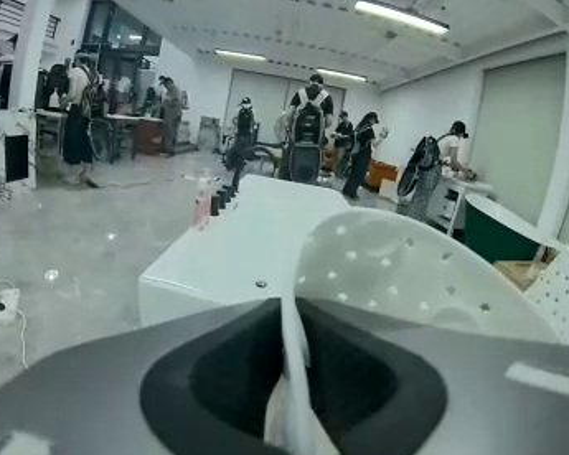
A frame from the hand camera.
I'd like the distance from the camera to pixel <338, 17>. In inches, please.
116.4
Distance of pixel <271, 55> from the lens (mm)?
4355
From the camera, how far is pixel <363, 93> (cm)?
503.3
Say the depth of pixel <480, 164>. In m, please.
3.150
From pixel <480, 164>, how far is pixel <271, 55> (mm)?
4412
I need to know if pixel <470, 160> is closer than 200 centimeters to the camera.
no
